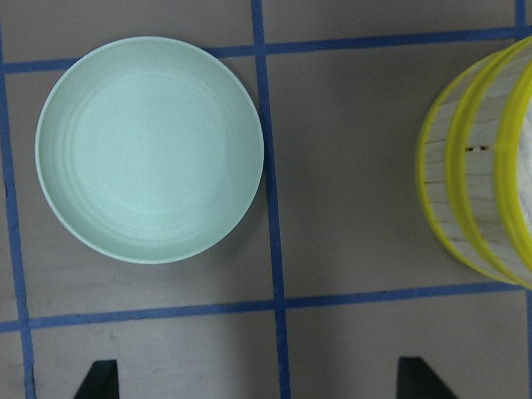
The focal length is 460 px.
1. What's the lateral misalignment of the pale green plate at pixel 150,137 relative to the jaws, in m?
left: 0.077m
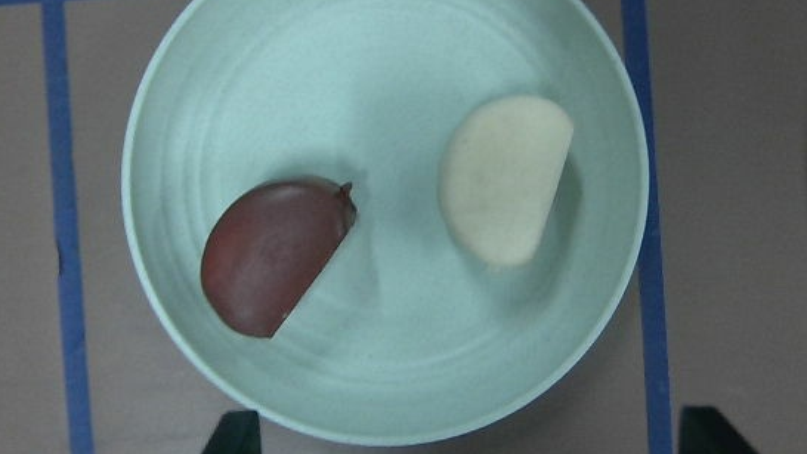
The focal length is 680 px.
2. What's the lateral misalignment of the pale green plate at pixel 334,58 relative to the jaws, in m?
left: 0.043m
